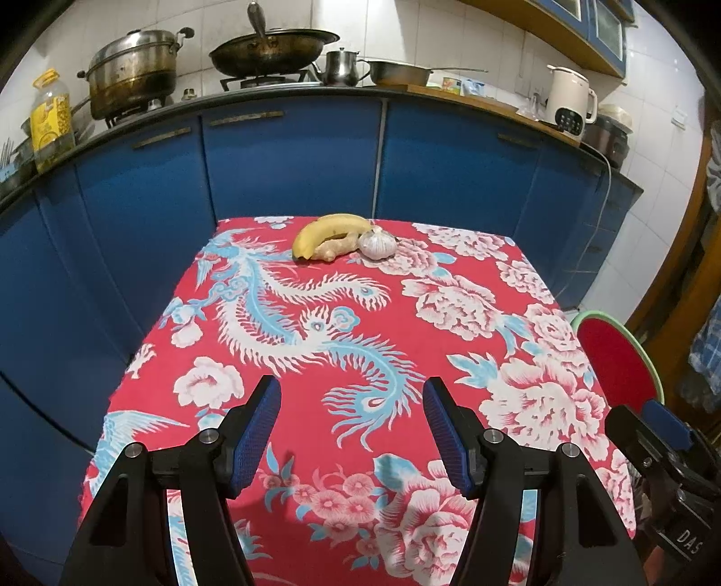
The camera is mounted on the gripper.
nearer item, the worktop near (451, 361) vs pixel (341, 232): The worktop near (451, 361)
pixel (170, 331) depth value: 27.4 centimetres
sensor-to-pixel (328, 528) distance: 15.3 centimetres
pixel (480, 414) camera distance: 22.7 centimetres
